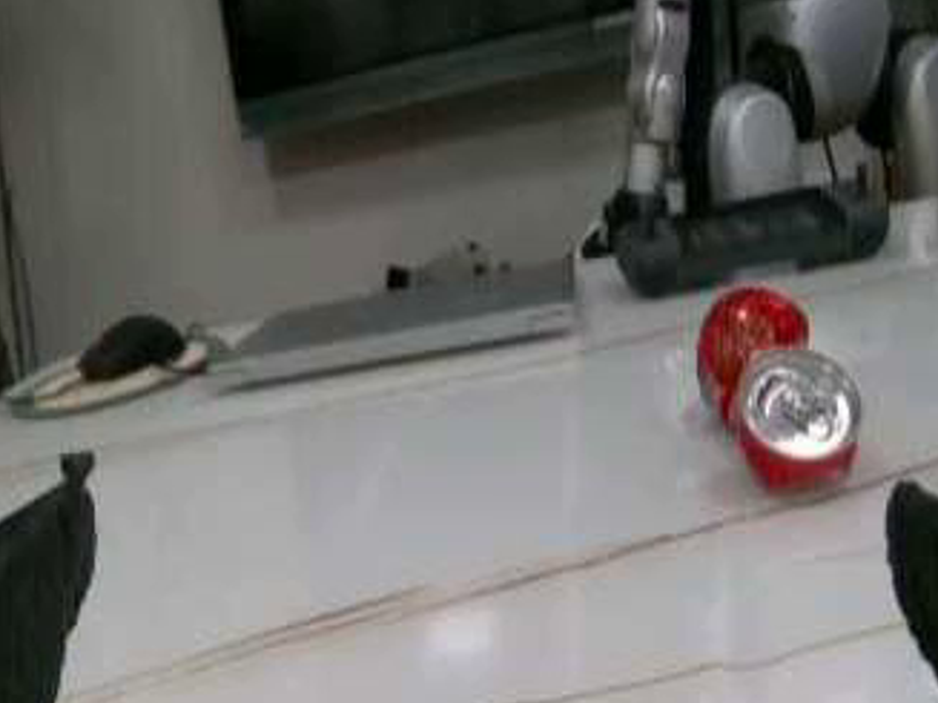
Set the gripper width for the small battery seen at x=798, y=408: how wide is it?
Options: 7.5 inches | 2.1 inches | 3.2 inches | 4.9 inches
2.1 inches
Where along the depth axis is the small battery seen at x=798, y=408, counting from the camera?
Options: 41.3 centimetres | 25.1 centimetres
41.3 centimetres
